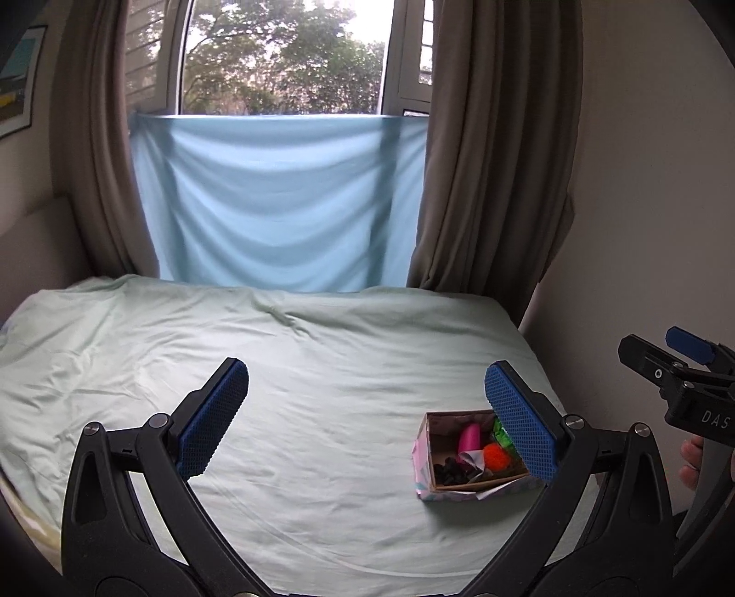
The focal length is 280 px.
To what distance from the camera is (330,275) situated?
4.070ft

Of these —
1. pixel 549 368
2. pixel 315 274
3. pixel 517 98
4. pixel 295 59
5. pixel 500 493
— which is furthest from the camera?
pixel 315 274

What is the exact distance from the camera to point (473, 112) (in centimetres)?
69.3

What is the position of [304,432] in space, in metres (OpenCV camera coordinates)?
(-0.141, 0.339, 0.562)

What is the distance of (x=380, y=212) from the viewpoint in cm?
110.7

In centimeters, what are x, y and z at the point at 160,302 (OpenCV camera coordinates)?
(-76.8, 7.7, 84.3)

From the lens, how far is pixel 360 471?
1.621 feet

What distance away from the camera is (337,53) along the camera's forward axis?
0.792 meters

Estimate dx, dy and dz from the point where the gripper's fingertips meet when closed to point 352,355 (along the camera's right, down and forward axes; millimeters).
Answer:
(-41, 171, 644)

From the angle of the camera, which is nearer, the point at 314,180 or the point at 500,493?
the point at 500,493

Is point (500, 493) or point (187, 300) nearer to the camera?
point (500, 493)

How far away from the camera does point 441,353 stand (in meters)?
0.797

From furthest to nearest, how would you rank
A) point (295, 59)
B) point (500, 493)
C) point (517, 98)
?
point (295, 59) → point (517, 98) → point (500, 493)

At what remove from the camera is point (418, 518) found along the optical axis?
1.323 ft

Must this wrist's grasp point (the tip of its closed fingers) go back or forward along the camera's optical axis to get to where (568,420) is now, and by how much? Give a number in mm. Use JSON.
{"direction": "back", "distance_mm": 64}

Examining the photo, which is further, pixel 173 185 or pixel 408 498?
pixel 173 185

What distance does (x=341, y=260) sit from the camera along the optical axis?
3.954 feet

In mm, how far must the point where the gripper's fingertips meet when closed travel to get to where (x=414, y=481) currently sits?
526

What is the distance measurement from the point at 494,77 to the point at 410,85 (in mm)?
324

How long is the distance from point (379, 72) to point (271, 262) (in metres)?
0.904

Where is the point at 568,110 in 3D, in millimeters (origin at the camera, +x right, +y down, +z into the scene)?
(719, -614, 679)

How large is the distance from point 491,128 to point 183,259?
1.380m

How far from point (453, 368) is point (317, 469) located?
1.509 feet

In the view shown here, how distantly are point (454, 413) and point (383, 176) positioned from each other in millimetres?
853

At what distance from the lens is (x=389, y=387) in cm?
68.9

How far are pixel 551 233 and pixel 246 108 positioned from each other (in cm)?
125.6

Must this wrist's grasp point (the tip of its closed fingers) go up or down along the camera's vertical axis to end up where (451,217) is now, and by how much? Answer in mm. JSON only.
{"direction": "up", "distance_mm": 244}
